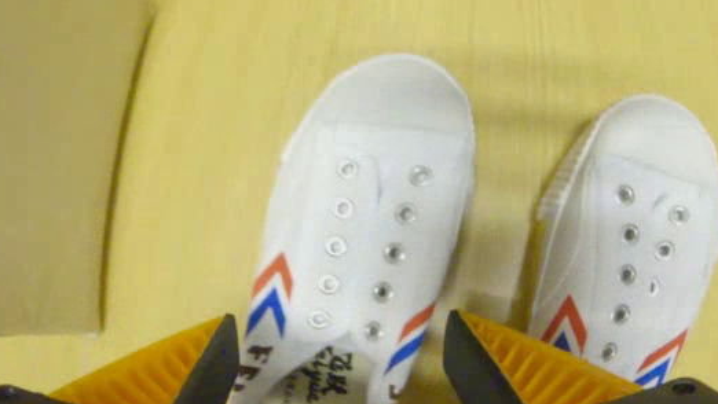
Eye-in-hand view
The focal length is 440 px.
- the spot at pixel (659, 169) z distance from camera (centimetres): 15.1
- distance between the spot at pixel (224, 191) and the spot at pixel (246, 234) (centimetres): 3.0
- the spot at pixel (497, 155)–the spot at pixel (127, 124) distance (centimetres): 22.2
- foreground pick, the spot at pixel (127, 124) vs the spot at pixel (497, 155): spot at pixel (497, 155)
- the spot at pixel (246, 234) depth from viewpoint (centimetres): 22.0
